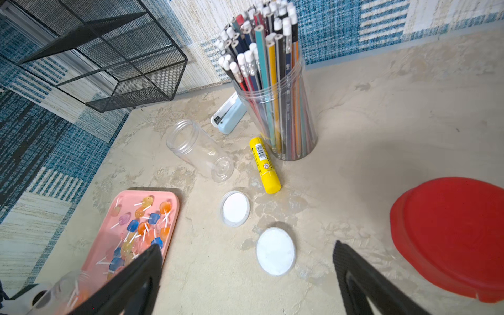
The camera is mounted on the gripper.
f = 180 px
Does the red lid sit on the left-hand side of the gripper in this picture?
A: Yes B: No
-> B
Vertical misalignment, gripper frame, to the pencil jar: how much and which way?
A: 0.040 metres down B: 0.040 metres up
-> B
Fingertips to the stapler, what's the distance?
A: 0.481 metres B: 0.750 metres C: 0.308 metres
-> C
How far across, left or right, is the yellow glue stick from the jaws?
A: 0.024 metres right B: 0.024 metres left
-> A
How far past the fingertips, in the pointing direction, is the red lid in meters?
-> 0.019 metres
If you want to line up with the pencil jar, is it a left or a right move?
A: left B: right
-> B
